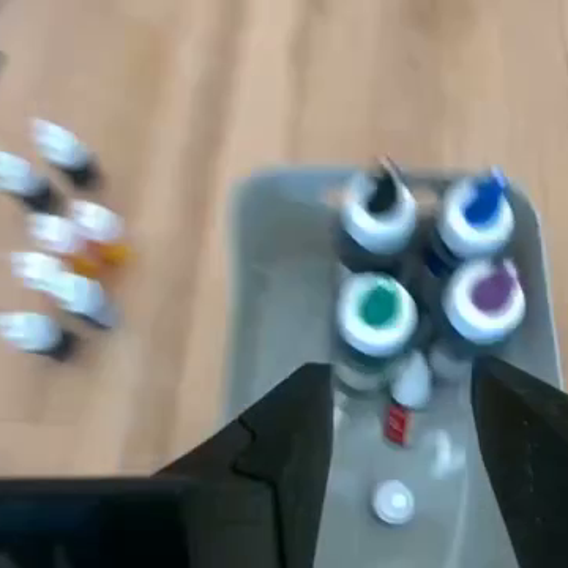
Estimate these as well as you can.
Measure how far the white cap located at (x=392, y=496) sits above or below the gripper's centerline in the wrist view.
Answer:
down by 106 millimetres
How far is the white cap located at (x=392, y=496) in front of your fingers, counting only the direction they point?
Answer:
77 millimetres
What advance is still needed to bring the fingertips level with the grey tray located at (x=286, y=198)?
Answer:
141 millimetres
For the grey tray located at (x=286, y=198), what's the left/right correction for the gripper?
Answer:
left by 42 millimetres
